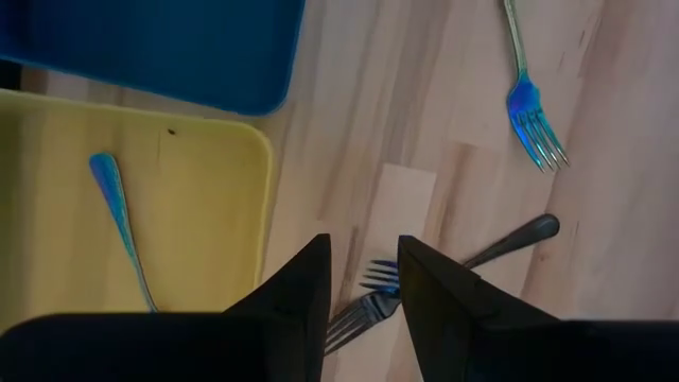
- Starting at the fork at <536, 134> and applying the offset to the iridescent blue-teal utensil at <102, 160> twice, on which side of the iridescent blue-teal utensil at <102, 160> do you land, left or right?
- left
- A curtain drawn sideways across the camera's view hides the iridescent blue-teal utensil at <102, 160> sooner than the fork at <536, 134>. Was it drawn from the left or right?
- left
